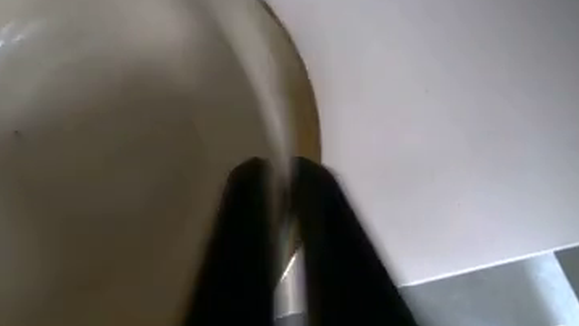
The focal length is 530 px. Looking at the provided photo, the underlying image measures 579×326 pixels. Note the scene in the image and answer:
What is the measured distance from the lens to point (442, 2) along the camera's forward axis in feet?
0.71

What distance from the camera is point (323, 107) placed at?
0.731 feet

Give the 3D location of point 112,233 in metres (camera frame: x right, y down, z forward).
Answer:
(-0.065, 0.026, 0.189)

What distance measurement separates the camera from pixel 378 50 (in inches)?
8.67

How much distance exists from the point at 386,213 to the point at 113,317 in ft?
0.37

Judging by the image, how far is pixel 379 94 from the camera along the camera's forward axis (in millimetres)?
220

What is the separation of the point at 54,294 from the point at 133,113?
7.2cm

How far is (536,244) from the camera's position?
210 mm

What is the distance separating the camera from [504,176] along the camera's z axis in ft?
0.70

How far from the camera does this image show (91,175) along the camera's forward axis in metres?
0.19

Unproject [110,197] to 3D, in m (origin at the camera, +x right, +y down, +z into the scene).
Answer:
(-0.066, 0.013, 0.189)

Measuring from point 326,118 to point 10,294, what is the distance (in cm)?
13.9

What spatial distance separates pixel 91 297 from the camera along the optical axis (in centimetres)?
18.2

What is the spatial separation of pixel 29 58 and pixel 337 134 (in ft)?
0.40

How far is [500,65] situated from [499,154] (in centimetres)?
3.4

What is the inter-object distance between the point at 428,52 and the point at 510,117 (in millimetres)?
40

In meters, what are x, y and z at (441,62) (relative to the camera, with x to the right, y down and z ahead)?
(0.060, -0.040, 0.217)

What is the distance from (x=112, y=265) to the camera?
18.7cm
